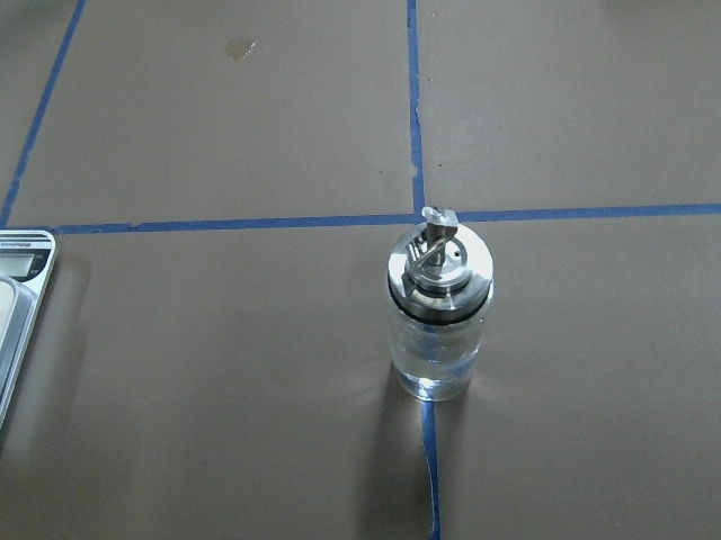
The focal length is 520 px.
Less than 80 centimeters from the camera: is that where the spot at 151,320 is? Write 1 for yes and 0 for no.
1
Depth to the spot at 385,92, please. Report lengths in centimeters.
approx. 53.2 centimeters
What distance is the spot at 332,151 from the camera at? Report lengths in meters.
approx. 0.503 meters
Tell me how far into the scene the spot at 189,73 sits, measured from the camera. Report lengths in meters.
approx. 0.564 meters
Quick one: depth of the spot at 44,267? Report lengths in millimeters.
approx. 443 millimeters
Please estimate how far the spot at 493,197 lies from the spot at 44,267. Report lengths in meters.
approx. 0.394 meters
